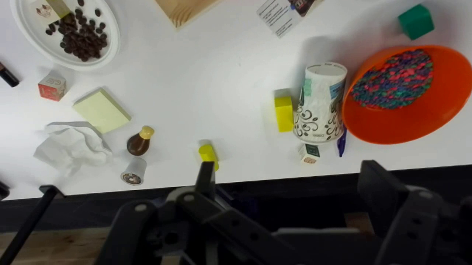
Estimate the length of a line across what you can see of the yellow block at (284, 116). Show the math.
Physical size ≈ 6.5 cm
Edges: (282, 97), (286, 131)
Size in the image = sqrt((286 - 282)^2 + (131 - 97)^2) = 34 px
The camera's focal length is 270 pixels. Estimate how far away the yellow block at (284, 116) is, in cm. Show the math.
Distance = focal length * physical size / size in the image = 270 * 6.5 / 34 = 51.6 cm
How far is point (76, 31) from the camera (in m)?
0.413
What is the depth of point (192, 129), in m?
0.549
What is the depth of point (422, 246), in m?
0.079
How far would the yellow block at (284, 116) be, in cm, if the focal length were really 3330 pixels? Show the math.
Distance = focal length * physical size / size in the image = 3330 * 6.5 / 34 = 636.6 cm
